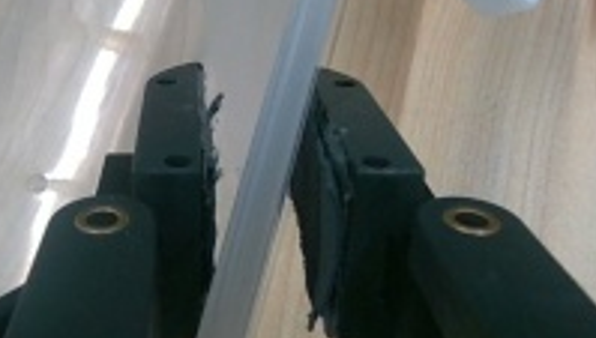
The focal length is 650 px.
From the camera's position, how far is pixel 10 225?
0.564ft

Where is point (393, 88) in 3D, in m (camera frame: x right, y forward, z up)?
(0.027, 0.192, 0.024)

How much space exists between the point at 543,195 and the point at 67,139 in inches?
5.16

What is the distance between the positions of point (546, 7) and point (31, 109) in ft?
0.52

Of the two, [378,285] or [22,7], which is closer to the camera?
[378,285]

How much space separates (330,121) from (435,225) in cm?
2.3

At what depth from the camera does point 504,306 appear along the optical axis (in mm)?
65

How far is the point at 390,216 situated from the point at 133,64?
0.13 metres

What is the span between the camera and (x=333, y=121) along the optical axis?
92 millimetres

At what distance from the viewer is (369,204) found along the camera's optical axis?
0.267 feet

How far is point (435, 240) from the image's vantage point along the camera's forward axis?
0.244 ft

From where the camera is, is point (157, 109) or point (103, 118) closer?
point (157, 109)

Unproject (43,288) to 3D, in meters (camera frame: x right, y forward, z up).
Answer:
(-0.026, 0.063, -0.012)

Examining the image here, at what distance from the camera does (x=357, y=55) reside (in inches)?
7.70

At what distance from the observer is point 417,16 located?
0.661ft

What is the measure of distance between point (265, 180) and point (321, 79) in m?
0.03

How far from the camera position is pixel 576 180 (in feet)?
0.60

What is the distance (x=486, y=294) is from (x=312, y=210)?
0.03 m

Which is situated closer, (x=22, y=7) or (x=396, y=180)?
(x=396, y=180)

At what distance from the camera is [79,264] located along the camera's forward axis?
0.07m

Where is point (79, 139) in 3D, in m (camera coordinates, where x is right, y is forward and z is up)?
(-0.064, 0.183, 0.009)
